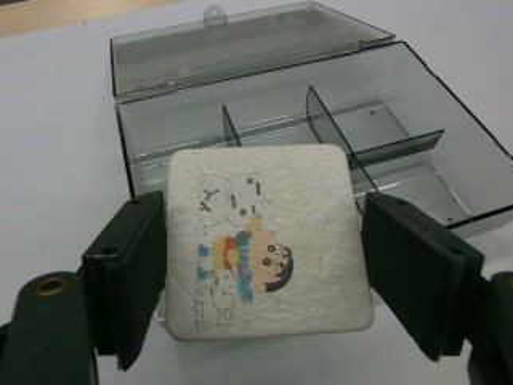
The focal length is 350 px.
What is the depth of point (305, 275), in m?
0.087
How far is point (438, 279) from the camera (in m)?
0.069
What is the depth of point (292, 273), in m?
0.087
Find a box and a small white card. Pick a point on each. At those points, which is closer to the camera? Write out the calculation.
Box: pixel (284, 76), depth ≈ 21.4 cm
Small white card: pixel (266, 278), depth ≈ 8.7 cm
Comparison: 8.7 < 21.4
Closer to the camera: small white card
